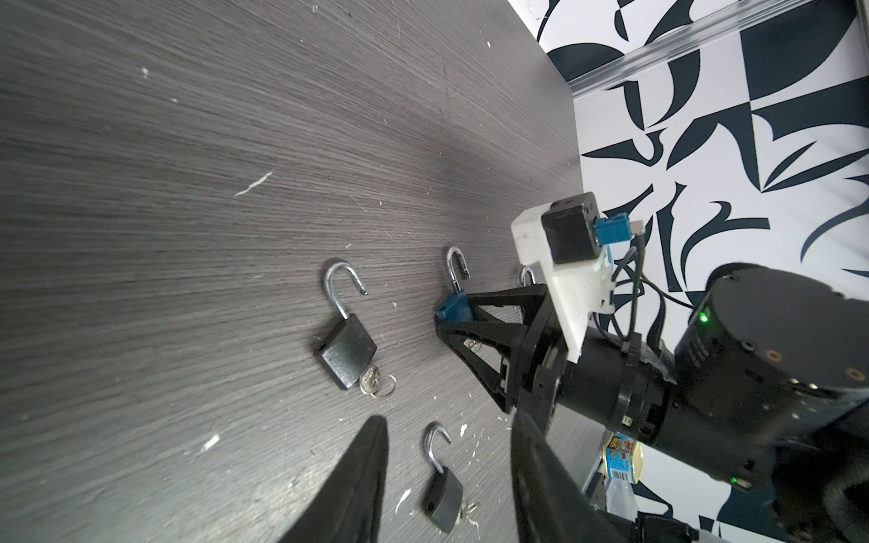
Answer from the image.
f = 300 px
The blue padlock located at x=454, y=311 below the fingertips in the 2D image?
no

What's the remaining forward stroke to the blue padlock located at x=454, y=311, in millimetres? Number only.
154

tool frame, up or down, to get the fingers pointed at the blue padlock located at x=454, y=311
down

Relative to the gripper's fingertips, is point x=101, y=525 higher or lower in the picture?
lower

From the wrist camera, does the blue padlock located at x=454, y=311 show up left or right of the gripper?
right

